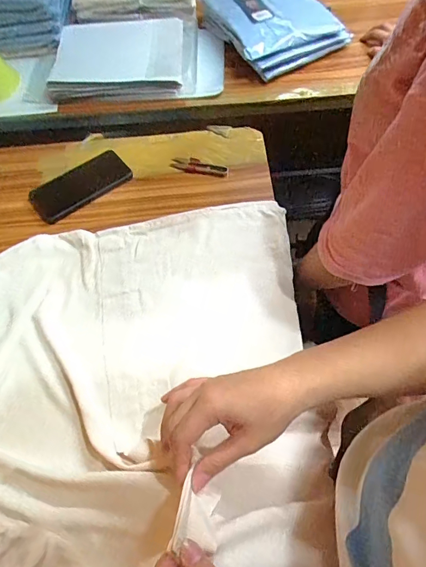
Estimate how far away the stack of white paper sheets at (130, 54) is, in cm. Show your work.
Edges: (50, 71), (193, 65)
True span ~ 28.8 cm
Span in the image = sqrt((193 - 50)**2 + (71 - 65)**2) = 143 px
Focal length ~ 410 px
Depth = focal length * true span / span in the image = 410 * 28.8 / 143 = 82.6 cm
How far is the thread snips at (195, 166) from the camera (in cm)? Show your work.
Edges: (170, 162), (228, 170)
True span ~ 10.2 cm
Span in the image = sqrt((228 - 170)**2 + (170 - 162)**2) = 59 px
Depth = focal length * true span / span in the image = 410 * 10.2 / 59 = 70.9 cm
